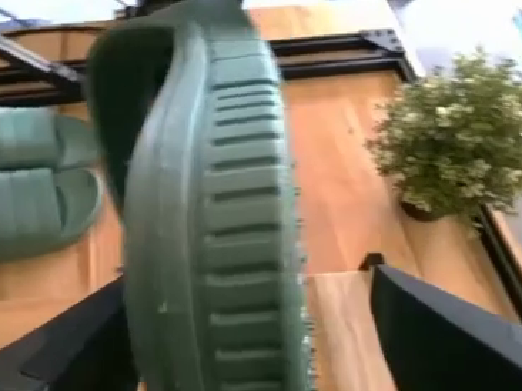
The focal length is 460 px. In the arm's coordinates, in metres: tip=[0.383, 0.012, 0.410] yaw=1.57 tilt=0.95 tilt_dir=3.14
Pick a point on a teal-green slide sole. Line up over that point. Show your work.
Teal-green slide sole: at (201, 176)
Where the gripper would land: (268, 284)
Error right in the picture ≈ -0.015 m
Error up in the picture ≈ -0.001 m
Picture right, in the arm's axes = (cos(yaw), sin(yaw)) = (cos(1.57), sin(1.57)) = (0.001, 1.000)
Picture up, in the arm's axes = (-sin(yaw), cos(yaw)) = (-1.000, 0.001)
Move = error right × picture right + error up × picture up = -0.015 × (0.001, 1.000) + (-0.001) × (-1.000, 0.001) = (0.001, -0.015) m
New position = tip + move = (0.383, 0.012) + (0.001, -0.015) = (0.384, -0.003) m
Distance to move = √(0.001² + (-0.015)²) = 0.015 m
Lined up to begin with (within 0.02 m)? 0.015 < 0.02, so yes
